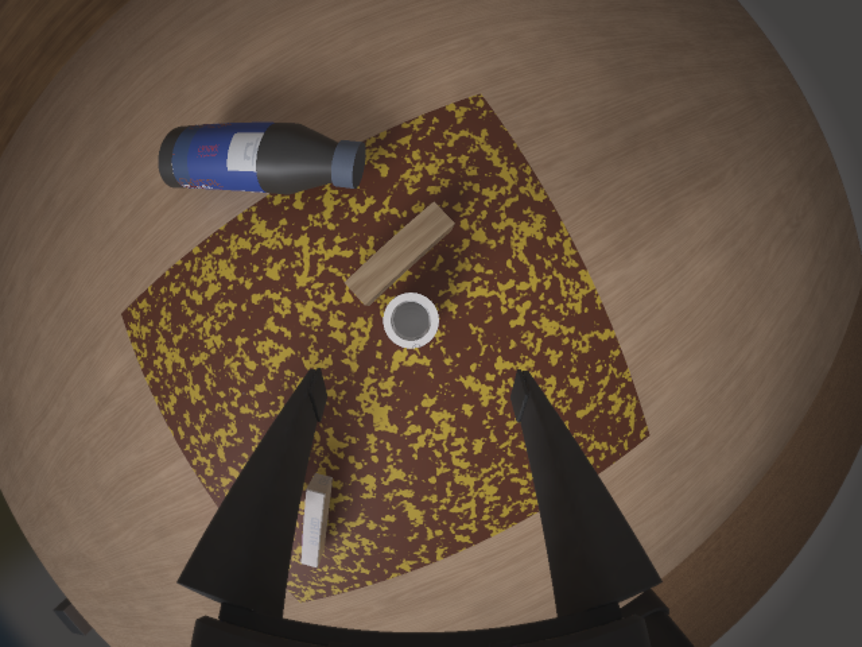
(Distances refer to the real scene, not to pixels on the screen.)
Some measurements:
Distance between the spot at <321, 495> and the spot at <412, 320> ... 13.1 cm
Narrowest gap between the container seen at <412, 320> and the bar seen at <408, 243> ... 0.9 cm
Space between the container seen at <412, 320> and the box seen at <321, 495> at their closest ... 11.1 cm
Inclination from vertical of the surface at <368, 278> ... 90 deg
